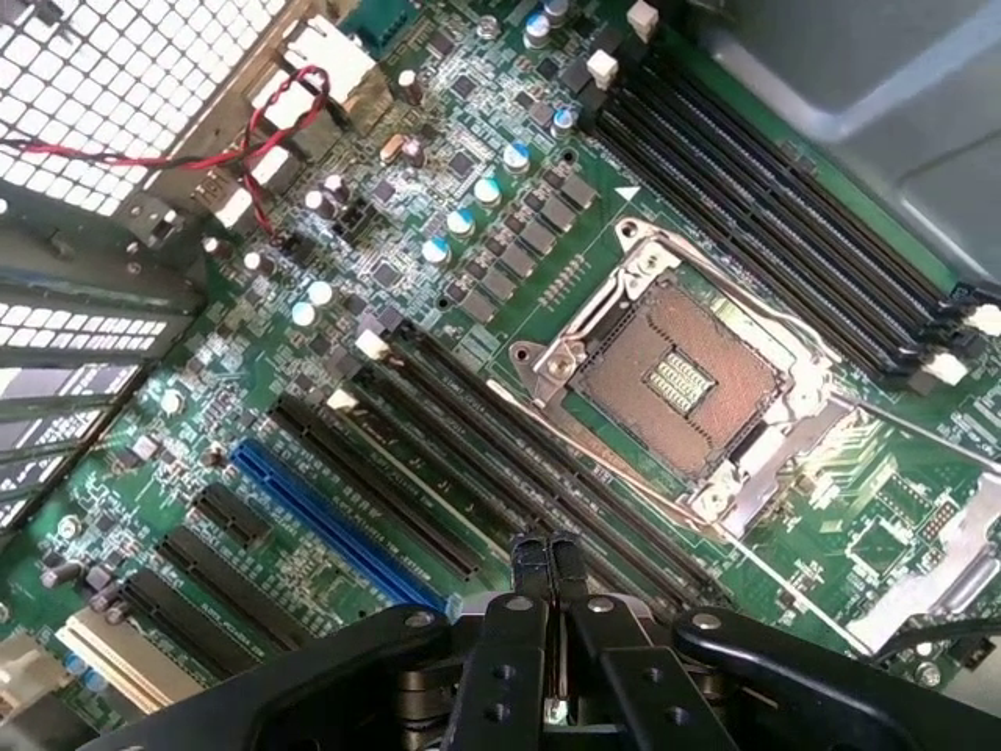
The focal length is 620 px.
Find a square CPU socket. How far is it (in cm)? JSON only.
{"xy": [673, 376], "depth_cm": 21.2}
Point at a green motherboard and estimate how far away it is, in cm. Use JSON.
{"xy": [861, 509], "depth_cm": 21.3}
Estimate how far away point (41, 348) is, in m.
0.16
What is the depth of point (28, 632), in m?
0.22
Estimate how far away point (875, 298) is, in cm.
20.7
